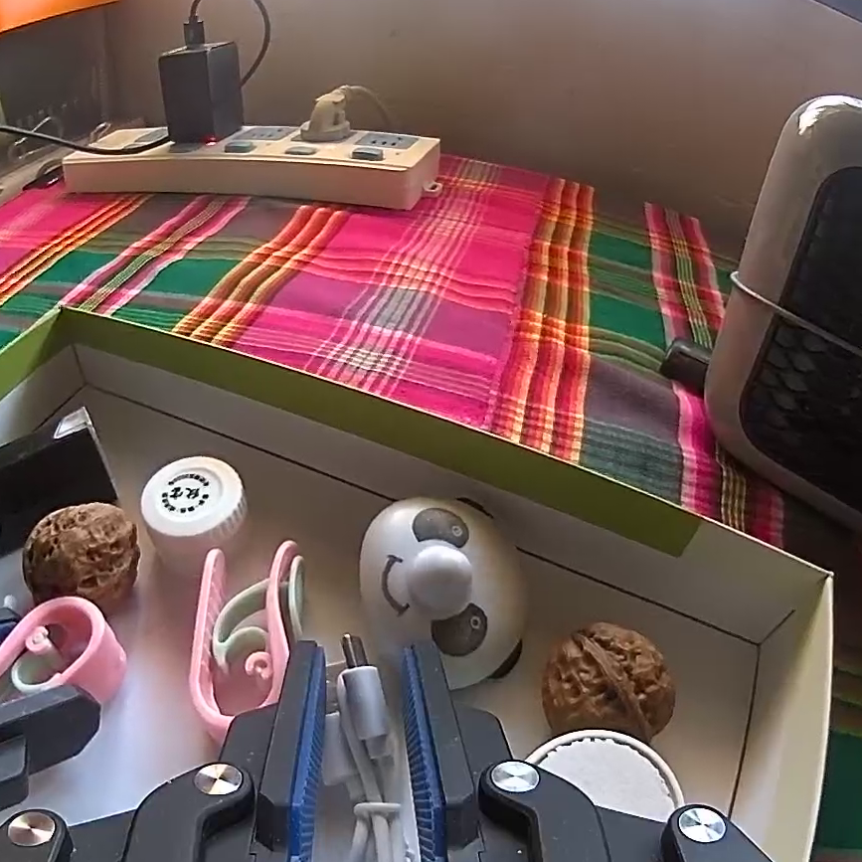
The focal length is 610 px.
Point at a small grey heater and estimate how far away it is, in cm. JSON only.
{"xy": [838, 367], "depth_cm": 13.3}
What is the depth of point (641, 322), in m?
0.242
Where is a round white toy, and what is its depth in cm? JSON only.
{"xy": [440, 574], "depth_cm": 12.4}
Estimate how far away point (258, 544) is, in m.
0.161
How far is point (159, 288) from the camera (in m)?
0.254
